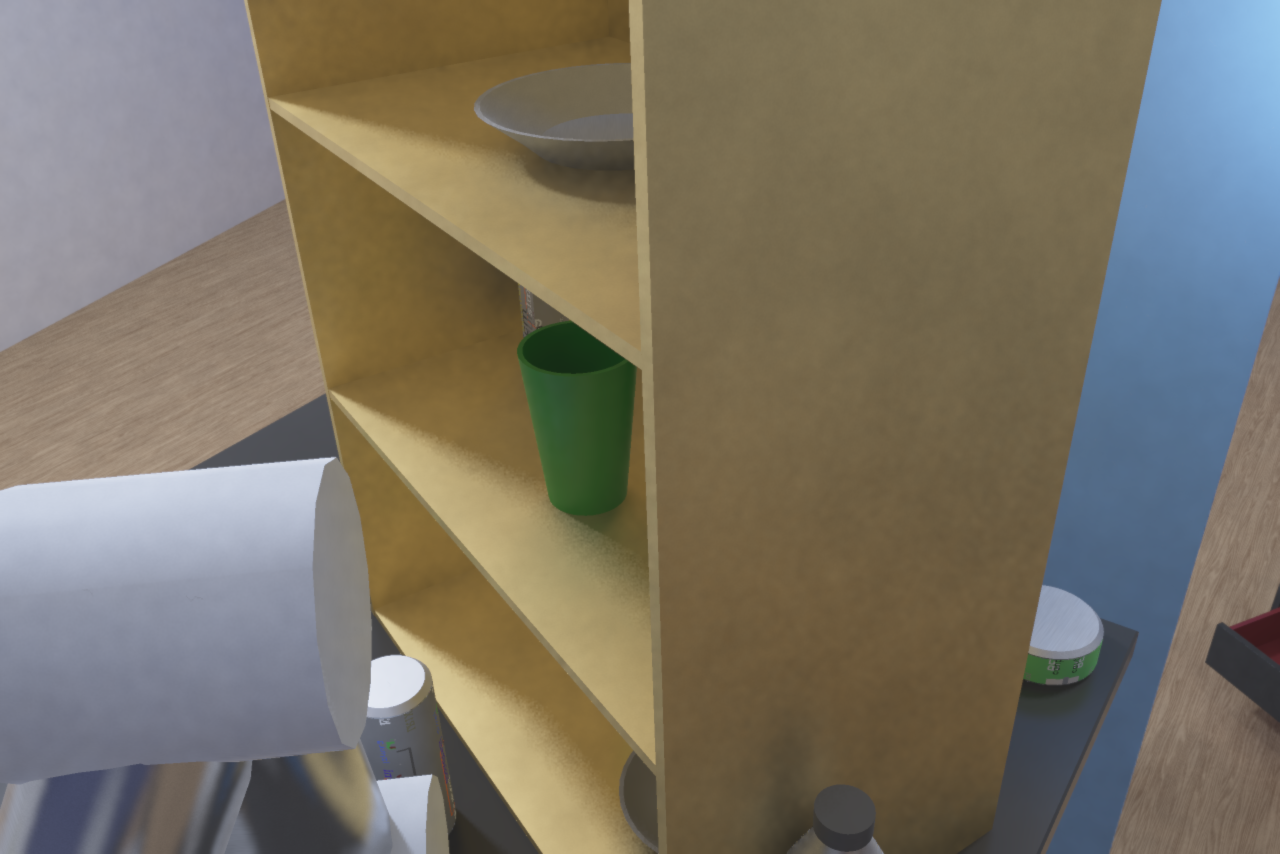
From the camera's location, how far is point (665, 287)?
0.378m

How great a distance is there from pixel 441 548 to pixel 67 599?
23.17 inches

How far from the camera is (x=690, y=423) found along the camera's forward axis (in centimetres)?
41.3

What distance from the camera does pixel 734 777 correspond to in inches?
21.02

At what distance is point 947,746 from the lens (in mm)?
646

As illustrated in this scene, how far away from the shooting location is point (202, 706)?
0.364m

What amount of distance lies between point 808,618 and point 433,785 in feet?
0.812

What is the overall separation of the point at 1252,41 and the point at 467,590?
30.56 inches

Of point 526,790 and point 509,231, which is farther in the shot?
point 526,790

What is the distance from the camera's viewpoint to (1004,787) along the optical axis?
2.506 ft

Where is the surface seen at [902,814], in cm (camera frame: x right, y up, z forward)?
(15.4, -22.8, 65.2)

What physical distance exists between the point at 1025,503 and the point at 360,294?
18.94 inches

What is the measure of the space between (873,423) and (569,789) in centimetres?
41.2

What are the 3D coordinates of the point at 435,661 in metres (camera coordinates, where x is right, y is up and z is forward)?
(-0.162, -0.186, 0.877)

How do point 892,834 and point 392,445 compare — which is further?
point 392,445

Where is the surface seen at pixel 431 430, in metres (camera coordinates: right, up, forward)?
(-0.144, -0.002, 0.765)

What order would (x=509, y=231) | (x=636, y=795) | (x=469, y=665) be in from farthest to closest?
(x=469, y=665), (x=636, y=795), (x=509, y=231)

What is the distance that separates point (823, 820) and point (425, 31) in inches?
21.80

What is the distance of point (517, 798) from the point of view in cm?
76.0

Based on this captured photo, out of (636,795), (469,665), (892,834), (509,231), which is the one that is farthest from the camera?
(469,665)

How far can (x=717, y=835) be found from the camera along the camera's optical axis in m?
0.548

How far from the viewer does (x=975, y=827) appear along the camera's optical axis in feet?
2.358
